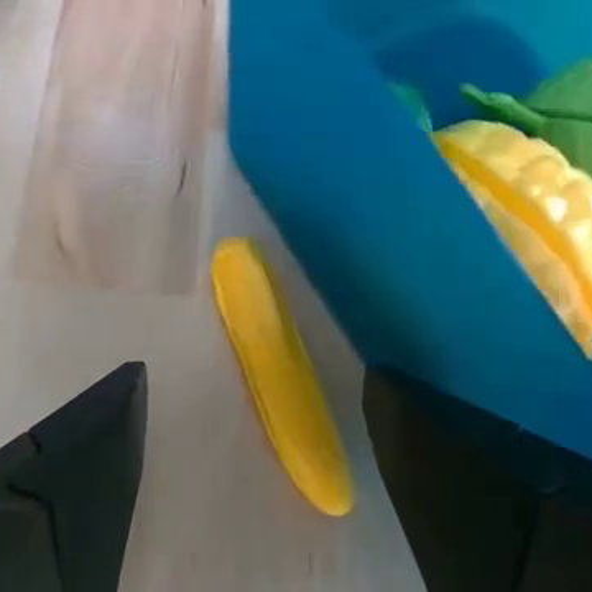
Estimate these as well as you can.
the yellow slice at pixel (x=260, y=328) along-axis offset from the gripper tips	1 centimeter
